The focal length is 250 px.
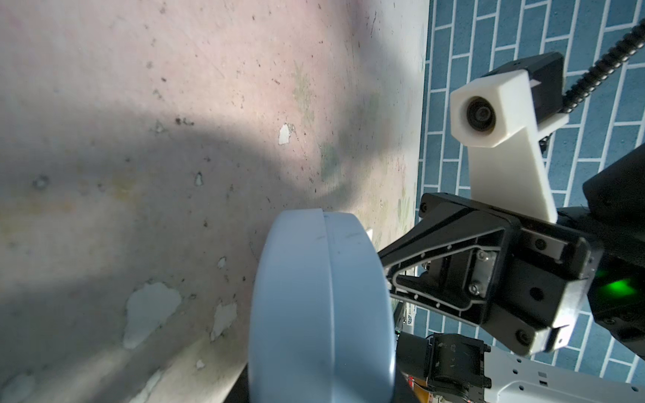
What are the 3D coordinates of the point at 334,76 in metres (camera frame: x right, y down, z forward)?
(0.008, -0.084, 0.182)

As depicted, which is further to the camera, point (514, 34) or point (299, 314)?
point (514, 34)

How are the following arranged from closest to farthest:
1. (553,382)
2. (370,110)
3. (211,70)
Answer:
(211,70)
(370,110)
(553,382)

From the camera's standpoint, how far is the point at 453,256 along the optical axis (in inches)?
6.31

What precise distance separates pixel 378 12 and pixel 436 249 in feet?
0.730

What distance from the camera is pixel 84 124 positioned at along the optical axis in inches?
2.56

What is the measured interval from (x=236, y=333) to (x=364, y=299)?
77mm

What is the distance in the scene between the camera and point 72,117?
0.207ft

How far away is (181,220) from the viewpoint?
9.0cm

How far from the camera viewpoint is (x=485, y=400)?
1.107 feet

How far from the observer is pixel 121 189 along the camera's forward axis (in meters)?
0.073

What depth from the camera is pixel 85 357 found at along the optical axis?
0.223 ft

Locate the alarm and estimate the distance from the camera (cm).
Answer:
(318, 310), 7.0 cm

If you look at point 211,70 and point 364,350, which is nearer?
point 364,350

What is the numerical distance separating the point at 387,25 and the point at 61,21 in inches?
11.39

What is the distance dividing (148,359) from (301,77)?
142 mm

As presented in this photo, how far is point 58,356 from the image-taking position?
0.063 meters

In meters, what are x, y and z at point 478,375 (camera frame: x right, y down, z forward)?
(0.222, 0.231, 0.350)
